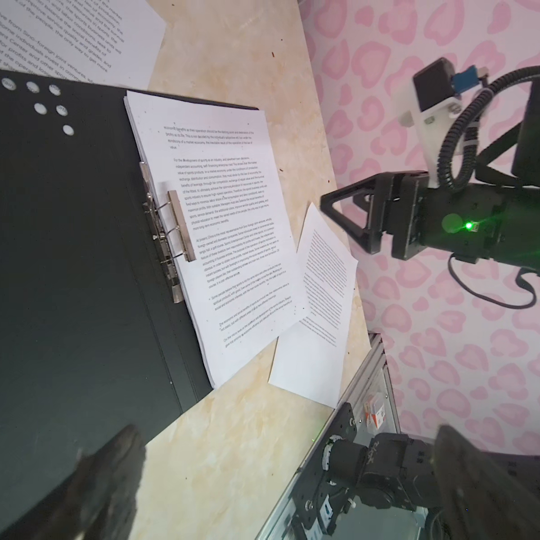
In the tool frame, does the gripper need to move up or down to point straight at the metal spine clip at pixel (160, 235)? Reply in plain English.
The gripper should go down.
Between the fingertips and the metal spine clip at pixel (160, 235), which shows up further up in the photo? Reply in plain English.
The metal spine clip at pixel (160, 235) is further up in the photo.
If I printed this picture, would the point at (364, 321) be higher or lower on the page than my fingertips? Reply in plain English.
In the picture, the point at (364, 321) appears higher than the fingertips.
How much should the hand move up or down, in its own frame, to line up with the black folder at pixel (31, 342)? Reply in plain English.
You'd move 0.057 m down.
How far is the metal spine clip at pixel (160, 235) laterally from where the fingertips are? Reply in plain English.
Should be 0.125 m left.
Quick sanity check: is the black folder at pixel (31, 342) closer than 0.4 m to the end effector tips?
yes
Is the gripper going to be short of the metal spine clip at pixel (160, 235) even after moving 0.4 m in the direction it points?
no
